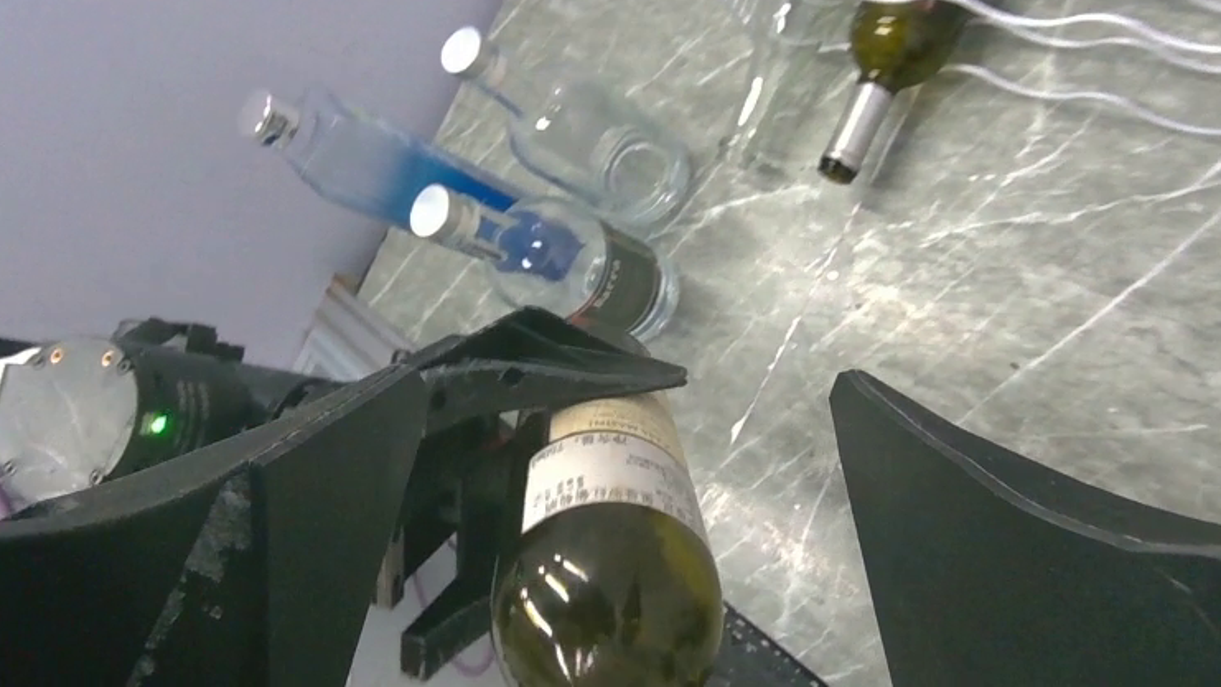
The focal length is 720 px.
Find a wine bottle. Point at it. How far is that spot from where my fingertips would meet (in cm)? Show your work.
Where the fingertips would meet: at (622, 378), depth ≈ 14.9 cm
Wine bottle: at (605, 592), depth ≈ 20.0 cm
Ahead = object depth - fingertip depth = 20.0 - 14.9 = 5.1 cm
Right of the fingertips ≈ -0.7 cm
Down from the fingertips ≈ 6.7 cm
Straight-line distance = sqrt(ahead^2 + right^2 + down^2) = sqrt(5.1^2 + (-0.7)^2 + 6.7^2) = 8.4 cm
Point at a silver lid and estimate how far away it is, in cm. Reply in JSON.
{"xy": [271, 117], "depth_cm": 43.7}
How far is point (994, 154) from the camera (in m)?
0.51
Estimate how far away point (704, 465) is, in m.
0.57
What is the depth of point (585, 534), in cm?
21.1
